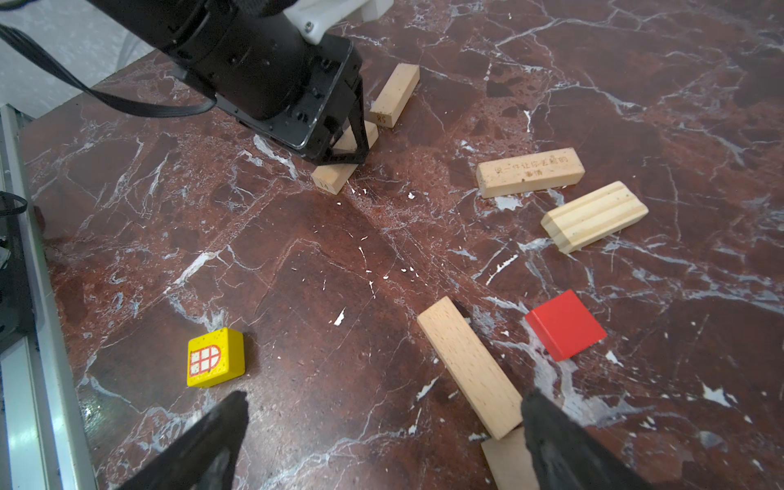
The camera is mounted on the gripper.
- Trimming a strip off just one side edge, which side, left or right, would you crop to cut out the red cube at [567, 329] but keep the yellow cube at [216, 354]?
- Right
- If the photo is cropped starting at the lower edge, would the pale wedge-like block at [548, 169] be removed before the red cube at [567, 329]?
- No
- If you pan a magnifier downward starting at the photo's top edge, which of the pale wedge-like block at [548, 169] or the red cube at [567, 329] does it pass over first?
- The pale wedge-like block
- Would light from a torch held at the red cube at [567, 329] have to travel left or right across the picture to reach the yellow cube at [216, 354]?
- Left
